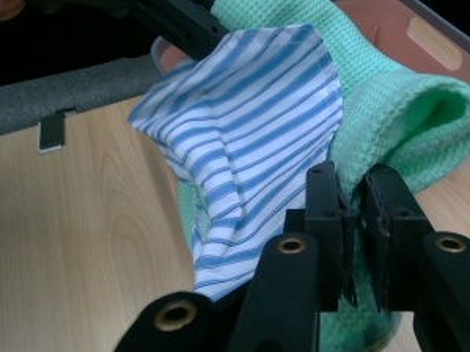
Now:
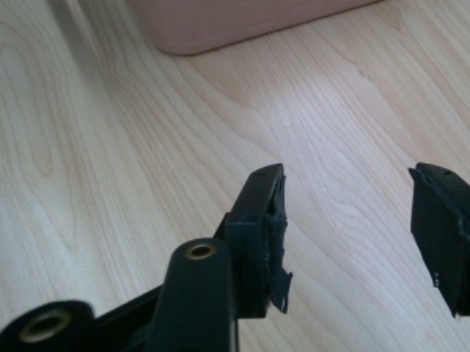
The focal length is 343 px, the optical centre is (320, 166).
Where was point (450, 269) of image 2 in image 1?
on the gripper
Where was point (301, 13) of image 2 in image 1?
hidden
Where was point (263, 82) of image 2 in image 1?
hidden
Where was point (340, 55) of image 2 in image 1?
hidden
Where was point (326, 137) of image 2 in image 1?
hidden
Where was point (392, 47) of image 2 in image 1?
[450, 200]
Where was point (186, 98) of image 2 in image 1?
hidden
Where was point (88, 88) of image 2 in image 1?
[185, 271]
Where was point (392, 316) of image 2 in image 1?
out of view
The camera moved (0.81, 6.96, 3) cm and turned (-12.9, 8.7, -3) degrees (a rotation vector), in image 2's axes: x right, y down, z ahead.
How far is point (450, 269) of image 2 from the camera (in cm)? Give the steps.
In image 1: it moves with the camera, so can't triangulate
Depth by eye: about 7.7 cm
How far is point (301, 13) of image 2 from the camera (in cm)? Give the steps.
In image 1: hidden, so can't triangulate
Depth by eye: about 27.9 cm
